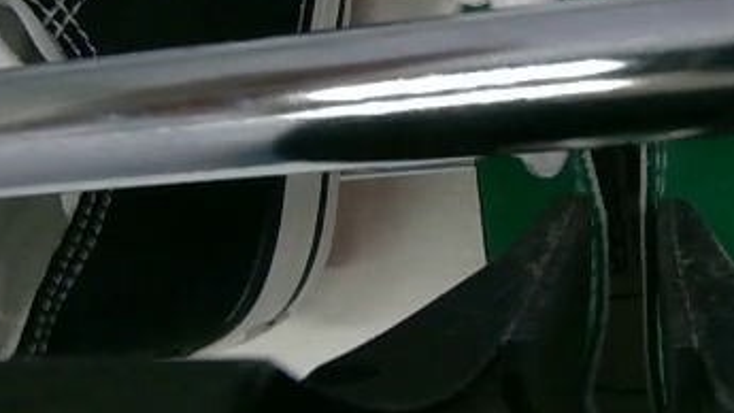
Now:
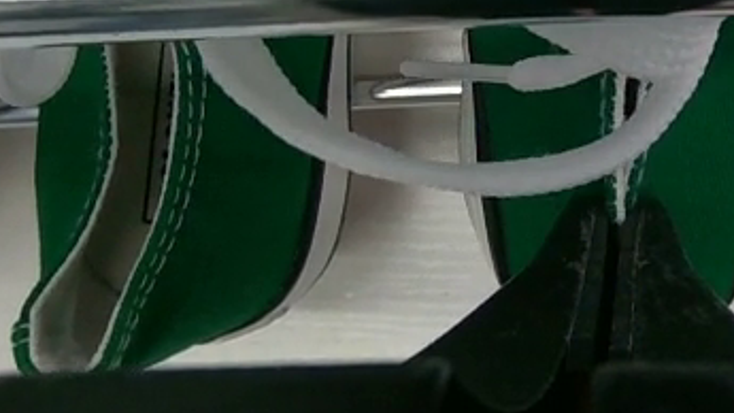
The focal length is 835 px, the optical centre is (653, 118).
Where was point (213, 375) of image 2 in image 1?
on the gripper
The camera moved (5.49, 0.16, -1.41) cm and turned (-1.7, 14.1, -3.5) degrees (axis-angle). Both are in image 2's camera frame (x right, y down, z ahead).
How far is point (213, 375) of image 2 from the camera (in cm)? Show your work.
Same point in image 1: it moves with the camera, so can't triangulate
Estimated depth: about 3.4 cm
